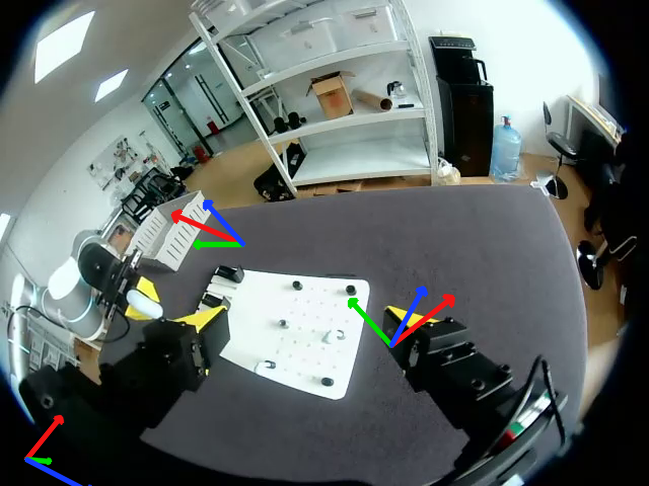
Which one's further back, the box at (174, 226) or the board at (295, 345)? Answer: box
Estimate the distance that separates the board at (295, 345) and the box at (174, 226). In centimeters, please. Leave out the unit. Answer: 43.2
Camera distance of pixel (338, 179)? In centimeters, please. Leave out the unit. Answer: 156.1
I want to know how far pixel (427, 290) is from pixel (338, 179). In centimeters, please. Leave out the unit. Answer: 141.1
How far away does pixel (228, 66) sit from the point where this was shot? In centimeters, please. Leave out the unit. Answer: 237.5
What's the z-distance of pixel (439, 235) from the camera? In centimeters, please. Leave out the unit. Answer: 28.0
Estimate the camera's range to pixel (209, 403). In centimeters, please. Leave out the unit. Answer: 22.6
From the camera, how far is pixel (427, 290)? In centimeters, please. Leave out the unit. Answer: 23.9
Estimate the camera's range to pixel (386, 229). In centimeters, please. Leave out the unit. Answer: 32.6
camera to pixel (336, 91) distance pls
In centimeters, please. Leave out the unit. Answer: 105.1
